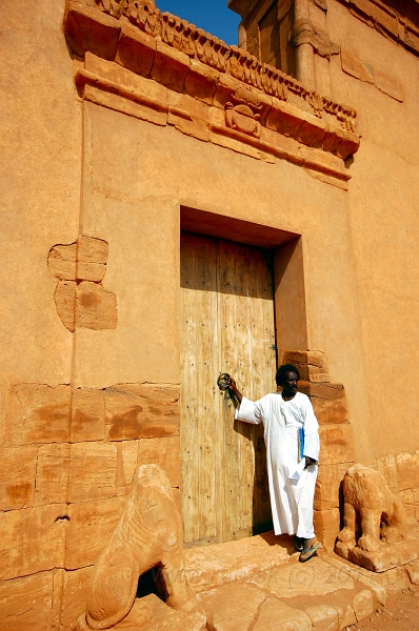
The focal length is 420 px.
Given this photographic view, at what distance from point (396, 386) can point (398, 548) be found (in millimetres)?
1605

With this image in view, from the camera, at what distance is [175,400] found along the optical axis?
9.67 feet

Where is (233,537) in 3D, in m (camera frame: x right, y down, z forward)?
(0.20, 1.88, 3.55)

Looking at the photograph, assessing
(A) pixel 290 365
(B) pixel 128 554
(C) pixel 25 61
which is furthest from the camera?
(A) pixel 290 365

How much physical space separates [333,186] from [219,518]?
3.39m

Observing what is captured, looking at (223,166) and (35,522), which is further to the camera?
(223,166)

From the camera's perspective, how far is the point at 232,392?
147 inches

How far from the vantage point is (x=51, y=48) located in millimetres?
3016

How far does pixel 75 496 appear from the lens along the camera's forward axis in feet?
8.25

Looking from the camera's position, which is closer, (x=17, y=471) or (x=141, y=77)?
(x=17, y=471)

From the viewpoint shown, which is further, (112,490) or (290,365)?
(290,365)

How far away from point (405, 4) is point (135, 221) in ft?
17.9

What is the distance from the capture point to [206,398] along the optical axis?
11.9 feet

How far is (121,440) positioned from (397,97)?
5.42 meters

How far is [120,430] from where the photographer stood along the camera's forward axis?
2.73 m

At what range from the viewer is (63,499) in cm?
252

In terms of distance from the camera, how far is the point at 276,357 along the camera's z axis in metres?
4.11

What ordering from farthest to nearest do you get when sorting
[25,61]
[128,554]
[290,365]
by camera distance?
[290,365] → [25,61] → [128,554]

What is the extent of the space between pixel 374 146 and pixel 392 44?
5.81 ft

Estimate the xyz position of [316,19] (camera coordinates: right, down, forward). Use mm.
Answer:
(1234, -3423, 4859)

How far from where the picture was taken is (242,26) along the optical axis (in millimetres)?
5898

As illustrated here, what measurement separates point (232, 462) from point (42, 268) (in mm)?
2243

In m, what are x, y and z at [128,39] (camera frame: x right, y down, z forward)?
(-0.60, -2.06, 3.14)
